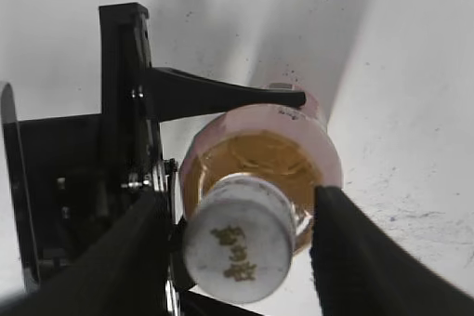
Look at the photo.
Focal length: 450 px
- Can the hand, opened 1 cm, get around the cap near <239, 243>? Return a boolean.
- false
